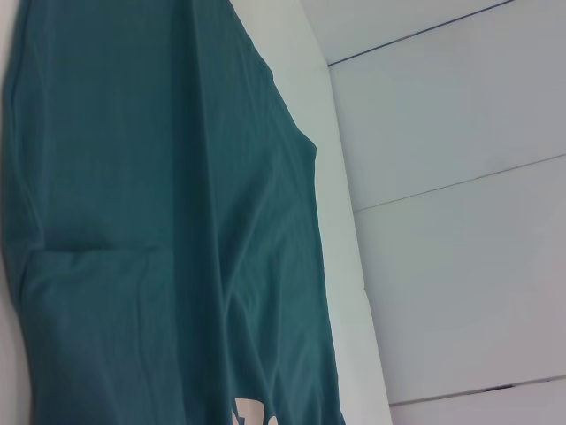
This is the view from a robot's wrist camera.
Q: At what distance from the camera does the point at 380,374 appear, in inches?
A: 35.8
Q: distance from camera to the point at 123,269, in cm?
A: 25.9
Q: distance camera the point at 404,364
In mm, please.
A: 950
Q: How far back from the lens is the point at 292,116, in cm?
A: 77.7
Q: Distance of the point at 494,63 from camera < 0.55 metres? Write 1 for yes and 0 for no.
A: 0
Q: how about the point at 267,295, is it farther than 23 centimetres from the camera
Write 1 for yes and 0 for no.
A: 1
